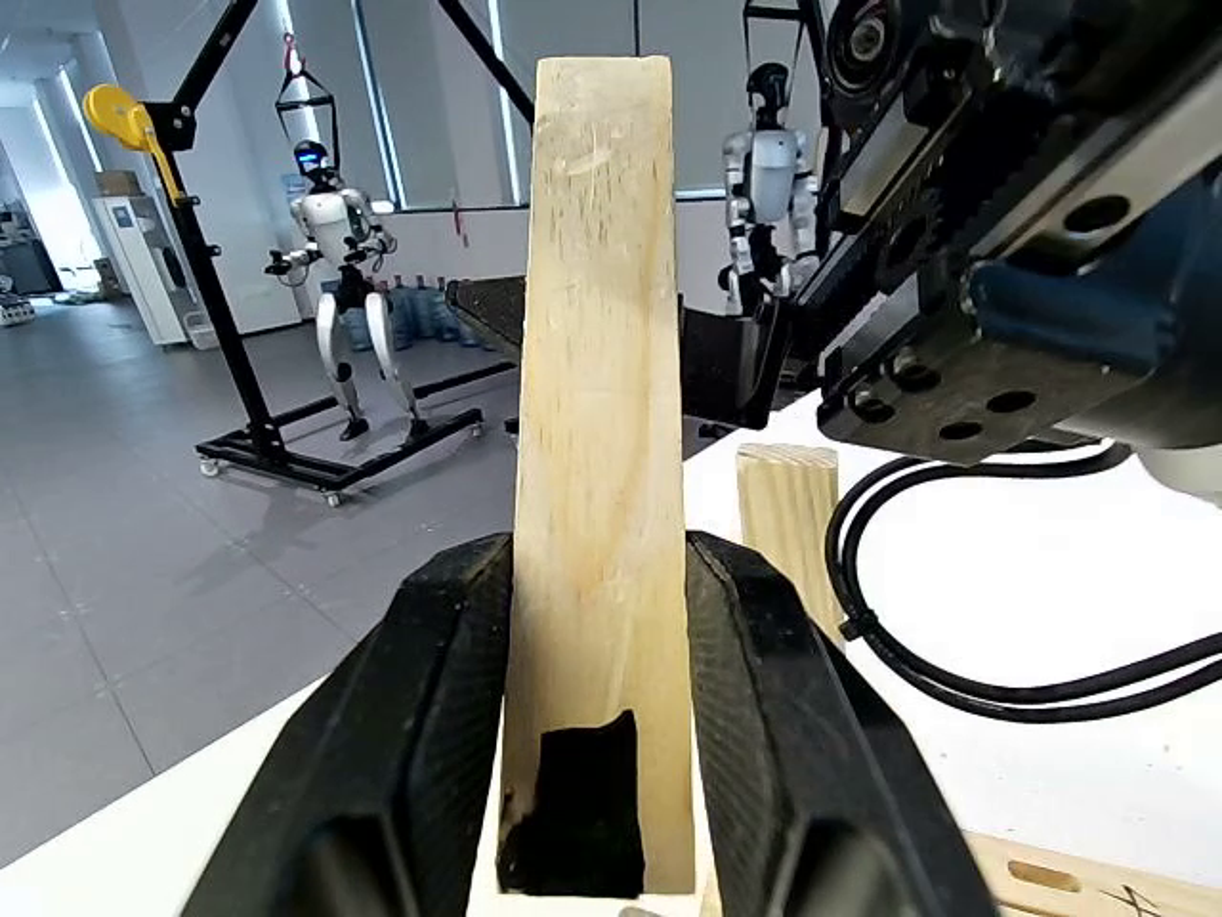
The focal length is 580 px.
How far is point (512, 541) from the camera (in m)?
0.10
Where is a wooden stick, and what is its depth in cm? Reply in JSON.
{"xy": [600, 612], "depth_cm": 9.0}
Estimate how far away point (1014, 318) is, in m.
0.10
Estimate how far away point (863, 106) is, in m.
0.12
